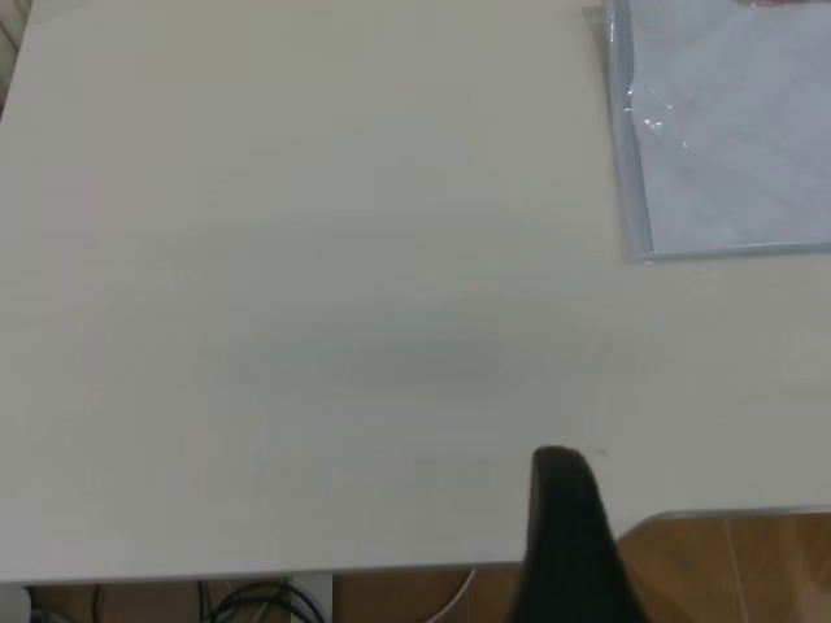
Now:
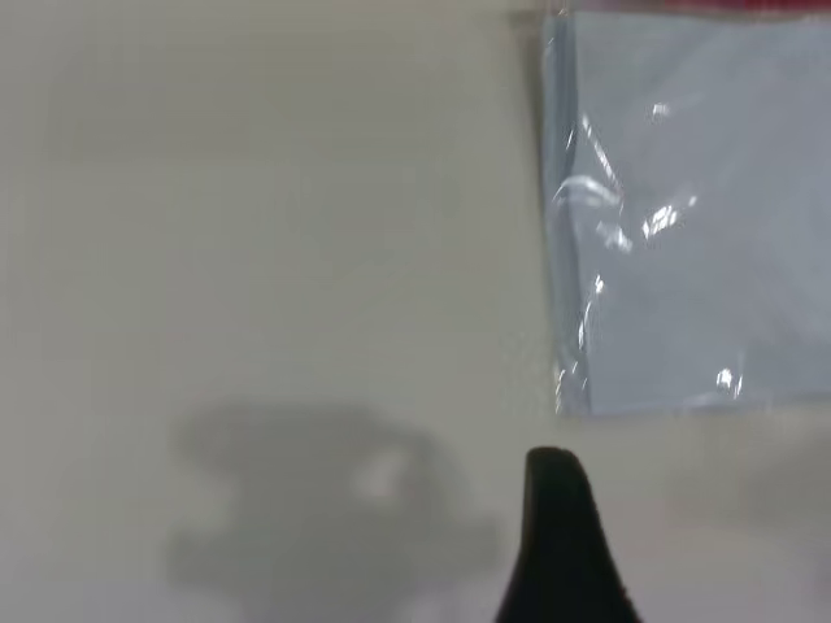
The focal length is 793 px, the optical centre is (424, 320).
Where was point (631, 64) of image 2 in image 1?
[674, 26]
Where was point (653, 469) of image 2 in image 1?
[708, 298]
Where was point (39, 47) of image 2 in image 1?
[252, 35]
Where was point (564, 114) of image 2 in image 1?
[622, 58]
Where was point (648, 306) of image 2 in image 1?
[697, 183]
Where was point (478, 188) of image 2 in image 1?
[557, 109]
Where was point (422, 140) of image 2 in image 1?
[515, 81]
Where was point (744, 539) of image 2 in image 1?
[793, 352]
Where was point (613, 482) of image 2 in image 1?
[673, 306]
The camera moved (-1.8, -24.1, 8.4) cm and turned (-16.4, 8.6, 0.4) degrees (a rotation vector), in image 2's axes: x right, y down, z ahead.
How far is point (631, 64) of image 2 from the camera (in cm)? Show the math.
In image 1: (674, 26)
Lens distortion: small
Without the rotation = (674, 26) rotated by (16.4, -8.6, -0.4) degrees = (574, -255)
Shift in y = -255 - 64 = -319 px
Pixels from centre = -255 - 320 = -575 px
Depth = (focal length * move down - pixels from centre * move ahead) / shift = (793 * (-24.1) - (-575) * 8.4) / (-319) = (-19111.3 - (-4830)) / (-319) = -14281.3 / (-319) = 44.8 cm
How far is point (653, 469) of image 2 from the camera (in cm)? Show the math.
In image 1: (708, 298)
Lens distortion: small
Without the rotation = (708, 298) rotated by (16.4, -8.6, -0.4) degrees = (589, 66)
Shift in y = 66 - 469 = -403 px
Pixels from centre = 66 - 320 = -254 px
Depth = (focal length * move down - pixels from centre * move ahead) / shift = (793 * (-24.1) - (-254) * 8.4) / (-403) = (-19111.3 - (-2133.6)) / (-403) = -16977.7 / (-403) = 42.1 cm
